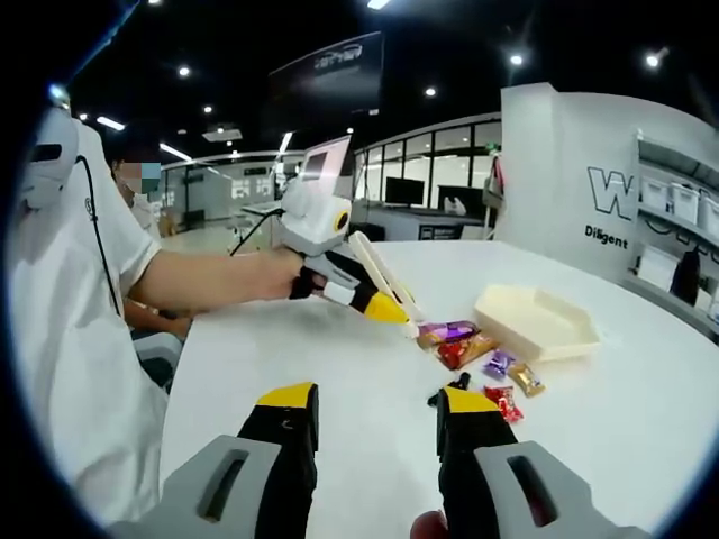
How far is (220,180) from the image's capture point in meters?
4.229

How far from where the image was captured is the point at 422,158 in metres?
4.350

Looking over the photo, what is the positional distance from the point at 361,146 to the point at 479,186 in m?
3.078

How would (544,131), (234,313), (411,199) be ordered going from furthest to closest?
(411,199) → (544,131) → (234,313)

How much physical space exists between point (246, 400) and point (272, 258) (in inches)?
6.55

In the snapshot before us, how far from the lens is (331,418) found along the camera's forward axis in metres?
0.163

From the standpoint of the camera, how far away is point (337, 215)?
253 millimetres

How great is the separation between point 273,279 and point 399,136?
17.629ft

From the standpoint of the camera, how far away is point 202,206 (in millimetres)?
4256

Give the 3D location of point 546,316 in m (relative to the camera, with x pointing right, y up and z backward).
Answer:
(0.290, -0.059, -0.320)

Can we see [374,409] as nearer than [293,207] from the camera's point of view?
Yes

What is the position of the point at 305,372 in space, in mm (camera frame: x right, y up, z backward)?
(-67, -89, -212)

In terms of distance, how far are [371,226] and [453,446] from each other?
2669 millimetres

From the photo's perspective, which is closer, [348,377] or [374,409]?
[374,409]

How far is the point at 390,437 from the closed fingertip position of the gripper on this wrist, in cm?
6.4

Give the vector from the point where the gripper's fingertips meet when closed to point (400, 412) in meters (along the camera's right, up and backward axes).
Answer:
(0.010, -0.052, -0.045)

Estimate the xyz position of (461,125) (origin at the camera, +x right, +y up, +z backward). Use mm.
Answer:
(1553, 2792, -3364)

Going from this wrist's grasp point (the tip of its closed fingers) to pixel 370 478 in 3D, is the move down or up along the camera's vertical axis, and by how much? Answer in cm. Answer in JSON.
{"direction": "down", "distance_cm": 7.3}

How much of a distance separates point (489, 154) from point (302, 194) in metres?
3.948

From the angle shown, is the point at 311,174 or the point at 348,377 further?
the point at 311,174

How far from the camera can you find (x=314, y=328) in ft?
0.944

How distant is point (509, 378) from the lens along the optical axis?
202 mm

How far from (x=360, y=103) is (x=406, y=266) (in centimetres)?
53.1

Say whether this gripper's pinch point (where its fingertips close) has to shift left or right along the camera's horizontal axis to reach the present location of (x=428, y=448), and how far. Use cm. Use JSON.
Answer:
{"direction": "right", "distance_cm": 2.8}

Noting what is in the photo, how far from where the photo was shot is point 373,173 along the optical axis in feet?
17.850

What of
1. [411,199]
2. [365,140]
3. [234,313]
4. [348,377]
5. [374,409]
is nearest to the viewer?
[374,409]

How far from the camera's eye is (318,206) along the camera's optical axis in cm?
24.2
